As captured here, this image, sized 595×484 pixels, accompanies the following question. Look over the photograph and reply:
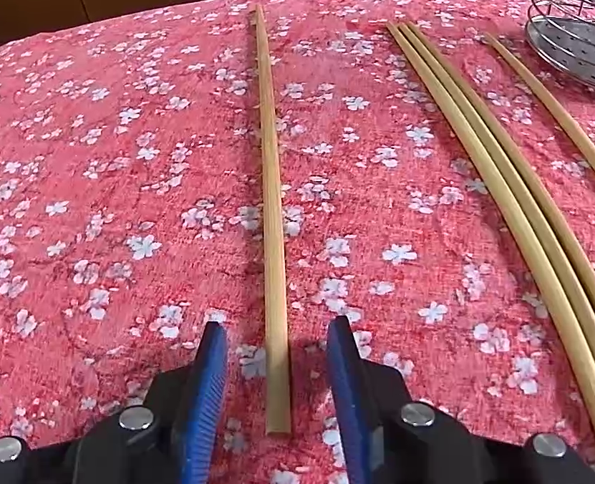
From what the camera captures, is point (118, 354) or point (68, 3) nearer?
point (118, 354)

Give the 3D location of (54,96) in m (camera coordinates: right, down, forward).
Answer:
(-0.143, -0.085, 0.223)

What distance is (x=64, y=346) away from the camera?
0.129 meters

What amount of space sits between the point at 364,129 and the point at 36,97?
19.5 cm

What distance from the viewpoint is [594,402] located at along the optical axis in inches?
4.01

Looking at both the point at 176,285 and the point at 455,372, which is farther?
the point at 176,285

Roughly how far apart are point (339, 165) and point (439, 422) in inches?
4.53

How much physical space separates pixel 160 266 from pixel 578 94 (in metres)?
0.223

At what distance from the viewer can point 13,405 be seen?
0.116m

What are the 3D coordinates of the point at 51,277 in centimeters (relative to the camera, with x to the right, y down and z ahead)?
(-9.1, 1.4, 14.6)

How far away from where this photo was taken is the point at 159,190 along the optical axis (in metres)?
0.169

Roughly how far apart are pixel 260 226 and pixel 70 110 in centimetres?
14.2

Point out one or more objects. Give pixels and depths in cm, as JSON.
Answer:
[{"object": "tablecloth", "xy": [50, 202], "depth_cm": 17.0}, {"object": "lone chopstick", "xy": [269, 215], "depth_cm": 15.4}]

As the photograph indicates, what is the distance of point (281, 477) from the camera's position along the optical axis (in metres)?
0.104

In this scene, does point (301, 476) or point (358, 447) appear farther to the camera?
point (301, 476)

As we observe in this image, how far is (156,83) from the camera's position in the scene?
0.218 meters

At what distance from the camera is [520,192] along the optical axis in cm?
15.0

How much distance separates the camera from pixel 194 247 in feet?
0.494
